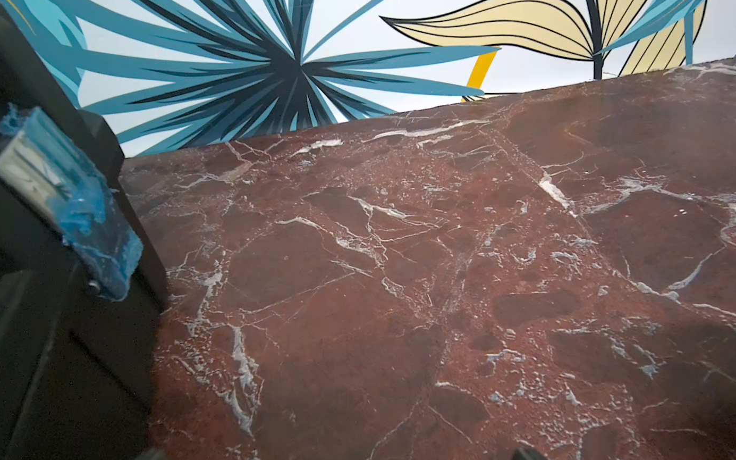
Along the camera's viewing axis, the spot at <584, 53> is 45.4 cm out.
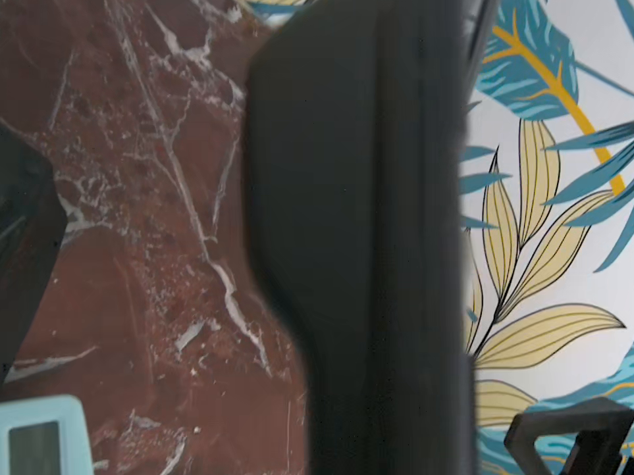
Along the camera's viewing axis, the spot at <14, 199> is 23.5 cm out.
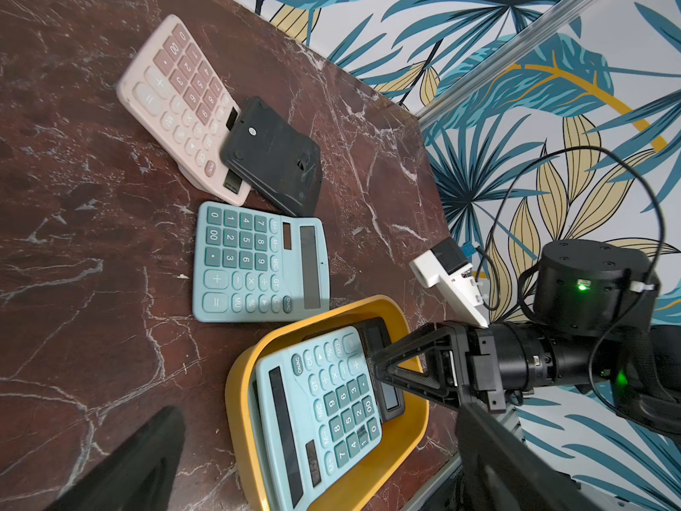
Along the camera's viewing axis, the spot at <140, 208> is 25.9 cm out.
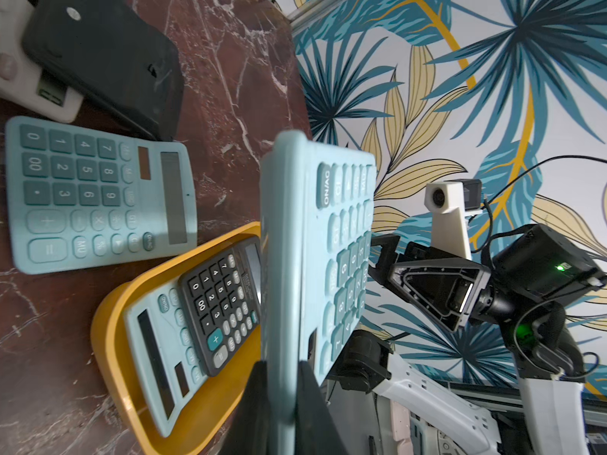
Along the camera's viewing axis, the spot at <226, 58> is 43.5 cm out.
